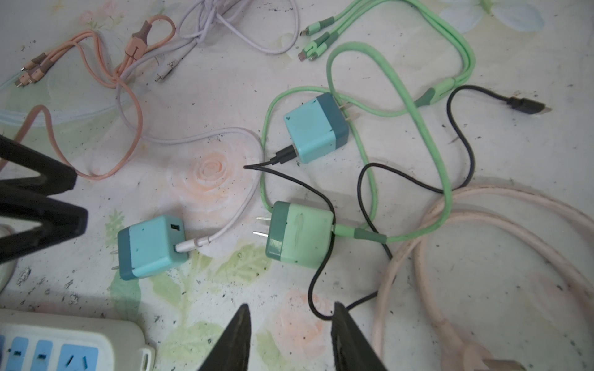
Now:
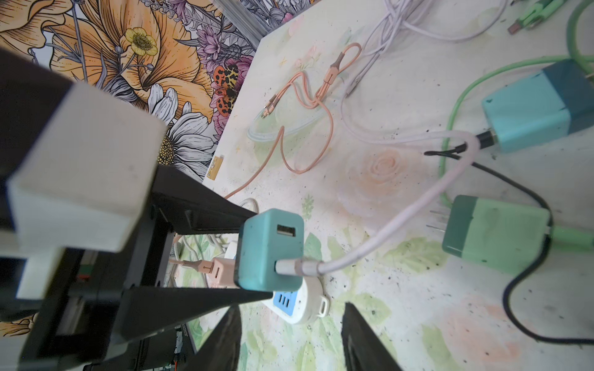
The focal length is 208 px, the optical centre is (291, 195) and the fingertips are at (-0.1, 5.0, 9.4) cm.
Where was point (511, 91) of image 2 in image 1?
[300, 112]
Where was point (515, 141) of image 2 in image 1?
[309, 154]
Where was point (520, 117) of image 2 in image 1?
[309, 134]
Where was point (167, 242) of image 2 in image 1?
out of view
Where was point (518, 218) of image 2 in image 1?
[315, 221]
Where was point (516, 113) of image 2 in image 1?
[306, 130]
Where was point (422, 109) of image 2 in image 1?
[243, 112]
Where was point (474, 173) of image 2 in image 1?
[285, 181]
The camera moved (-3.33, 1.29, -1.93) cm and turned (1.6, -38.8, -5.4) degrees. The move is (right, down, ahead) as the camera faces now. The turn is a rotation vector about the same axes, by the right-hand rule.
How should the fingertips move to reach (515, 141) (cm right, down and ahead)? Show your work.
In image 1: (309, 154)
Lens distortion: small
Corrected for the turn = (309, 154) rotated by (-1.6, 38.8, 5.4) degrees = (495, 157)
Disparity in x = 495 - 515 = -20 px
Pixels from centre = 495 - 291 = 204 px
Depth = (focal length · move right - pixels from centre · move ahead) / disparity = (208 · (-3.33) - 204 · (-1.93)) / (-20) = (-692.64 - (-393.72)) / (-20) = -298.92 / (-20) = 14.9 cm
Right of the camera ≈ 16.1 cm
Down from the camera ≈ -3.7 cm
Offset = (right, down, depth) - fingertips = (16.1, -3.7, 14.9) - (-0.1, 5.0, 9.4) = (16.2, -8.7, 5.5) cm
Between the fingers? no
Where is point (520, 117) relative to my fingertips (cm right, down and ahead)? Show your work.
In image 1: (309, 134)
Lens distortion: small
Corrected for the turn = (309, 134) rotated by (-1.6, 38.8, 5.4) degrees = (498, 129)
Disparity in x = 498 - 520 = -22 px
Pixels from centre = 498 - 291 = 207 px
Depth = (focal length · move right - pixels from centre · move ahead) / disparity = (208 · (-3.33) - 207 · (-1.93)) / (-22) = (-692.64 - (-399.51)) / (-22) = -293.13 / (-22) = 13.3 cm
Right of the camera ≈ 14.7 cm
Down from the camera ≈ -4.8 cm
Offset = (right, down, depth) - fingertips = (14.7, -4.8, 13.3) - (-0.1, 5.0, 9.4) = (14.8, -9.8, 3.9) cm
Between the fingers? no
